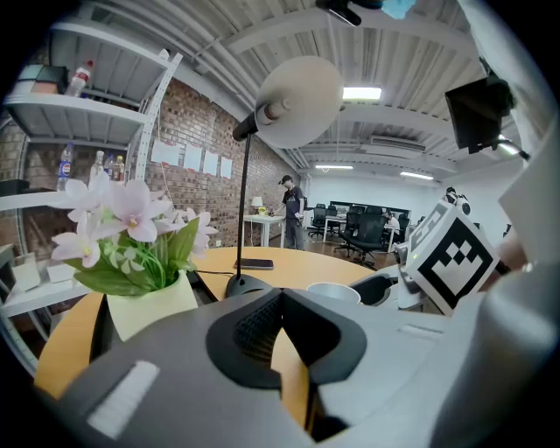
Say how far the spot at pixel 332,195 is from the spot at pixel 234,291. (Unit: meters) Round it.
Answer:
They're about 5.07 m apart.
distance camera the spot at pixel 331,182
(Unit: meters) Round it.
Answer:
I'd say 4.65 m.
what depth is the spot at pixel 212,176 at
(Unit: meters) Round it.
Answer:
Maybe 1.57 m.
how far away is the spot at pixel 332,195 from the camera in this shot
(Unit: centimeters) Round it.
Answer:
Approximately 472 cm.
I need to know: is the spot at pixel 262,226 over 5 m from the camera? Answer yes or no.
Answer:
No.
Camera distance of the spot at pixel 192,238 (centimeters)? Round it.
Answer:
That's 15 cm.
